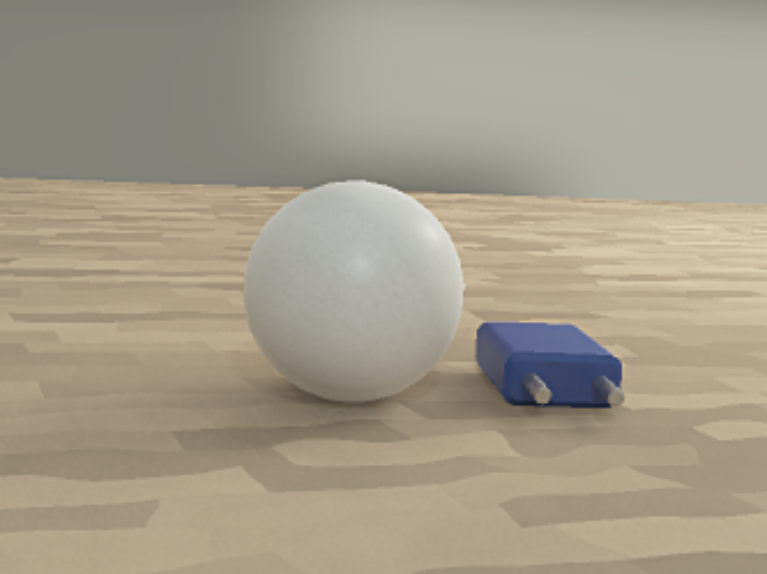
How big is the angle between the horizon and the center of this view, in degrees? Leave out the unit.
9
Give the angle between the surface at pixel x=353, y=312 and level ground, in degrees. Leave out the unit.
89
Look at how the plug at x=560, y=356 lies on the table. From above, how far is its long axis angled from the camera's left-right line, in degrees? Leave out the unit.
85
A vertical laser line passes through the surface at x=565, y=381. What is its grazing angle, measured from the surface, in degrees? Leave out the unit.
0
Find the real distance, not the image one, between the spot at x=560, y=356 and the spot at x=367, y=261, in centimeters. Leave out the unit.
6.5
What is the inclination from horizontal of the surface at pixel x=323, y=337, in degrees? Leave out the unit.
75
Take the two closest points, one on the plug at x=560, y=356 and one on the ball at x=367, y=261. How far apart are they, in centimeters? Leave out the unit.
1.6
